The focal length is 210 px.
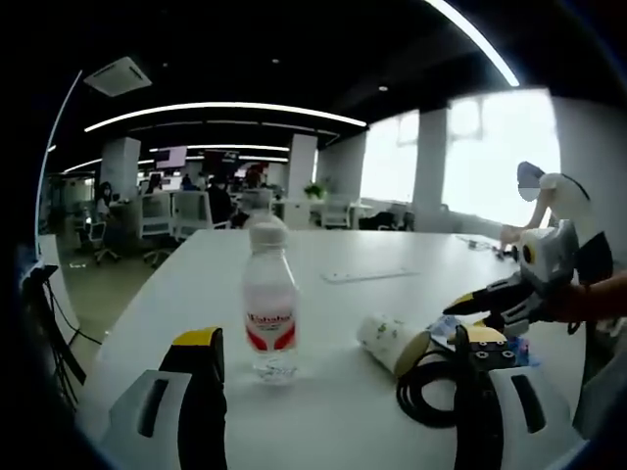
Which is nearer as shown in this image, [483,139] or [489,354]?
[489,354]

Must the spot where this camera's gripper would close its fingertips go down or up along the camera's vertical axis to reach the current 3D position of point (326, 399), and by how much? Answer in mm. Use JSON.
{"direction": "down", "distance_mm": 121}

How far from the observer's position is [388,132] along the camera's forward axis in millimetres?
3737

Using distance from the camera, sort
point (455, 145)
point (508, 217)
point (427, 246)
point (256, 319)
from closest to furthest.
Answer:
point (256, 319)
point (427, 246)
point (508, 217)
point (455, 145)

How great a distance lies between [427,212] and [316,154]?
522.3 cm

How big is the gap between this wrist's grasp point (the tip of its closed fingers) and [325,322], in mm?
218

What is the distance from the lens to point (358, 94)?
3.163m

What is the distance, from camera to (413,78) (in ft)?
7.523

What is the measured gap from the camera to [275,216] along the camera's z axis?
8.078 feet

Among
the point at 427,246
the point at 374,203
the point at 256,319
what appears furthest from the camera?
the point at 374,203

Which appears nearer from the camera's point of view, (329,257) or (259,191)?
(329,257)

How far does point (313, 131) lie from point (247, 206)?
372.9 cm

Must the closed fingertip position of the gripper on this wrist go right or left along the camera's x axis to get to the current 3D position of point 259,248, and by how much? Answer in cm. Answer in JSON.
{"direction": "left", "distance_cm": 5.7}

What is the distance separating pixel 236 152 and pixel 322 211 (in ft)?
5.726

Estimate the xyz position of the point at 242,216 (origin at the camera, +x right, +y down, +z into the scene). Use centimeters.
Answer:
(-113.2, -29.8, 239.3)

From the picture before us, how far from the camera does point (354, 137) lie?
16.027 feet

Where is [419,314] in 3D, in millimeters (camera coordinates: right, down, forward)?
(168, 144, 365)

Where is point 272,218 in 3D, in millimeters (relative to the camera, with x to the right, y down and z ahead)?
(-712, -257, 2349)

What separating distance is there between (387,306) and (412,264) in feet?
1.053

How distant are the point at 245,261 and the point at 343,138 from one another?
5.669 meters

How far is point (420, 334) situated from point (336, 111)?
4878 mm

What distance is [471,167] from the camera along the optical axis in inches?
86.86

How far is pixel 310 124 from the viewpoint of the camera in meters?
4.865

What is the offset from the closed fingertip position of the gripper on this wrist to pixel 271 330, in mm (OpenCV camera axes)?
(-51, 26, 37)

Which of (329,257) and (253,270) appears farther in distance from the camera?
(329,257)

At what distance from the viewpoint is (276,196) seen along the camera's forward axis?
10.244ft

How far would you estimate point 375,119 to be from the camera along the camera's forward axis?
4022mm
